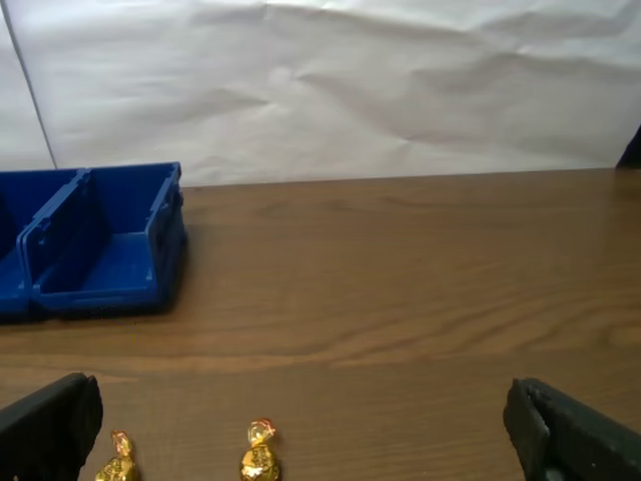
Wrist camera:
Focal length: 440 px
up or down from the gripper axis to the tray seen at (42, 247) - Down.
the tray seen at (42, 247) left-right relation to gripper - Left.
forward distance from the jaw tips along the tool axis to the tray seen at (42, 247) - 23.4 centimeters.
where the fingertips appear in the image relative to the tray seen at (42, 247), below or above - Below.
